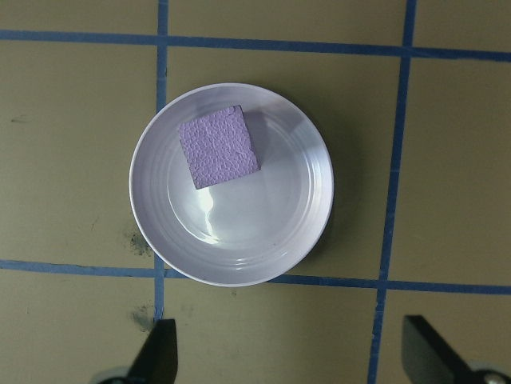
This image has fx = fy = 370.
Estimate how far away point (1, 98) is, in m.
0.376
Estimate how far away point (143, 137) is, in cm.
35.1
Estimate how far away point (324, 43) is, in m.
0.363
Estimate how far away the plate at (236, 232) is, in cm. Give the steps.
True size ≈ 19.8 cm
Opposite edges: (231, 83), (231, 286)
Size in the image = 286 − 83 = 203 px
Depth = focal length × true size ÷ size in the image = 370 × 19.8 ÷ 203 = 36.1 cm
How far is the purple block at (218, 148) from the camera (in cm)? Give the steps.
True size ≈ 6.1 cm
Opposite edges: (207, 115), (228, 179)
Size in the image = √((228 − 207)² + (179 − 115)²) = 67 px
Depth = focal length × true size ÷ size in the image = 370 × 6.1 ÷ 67 = 33.7 cm
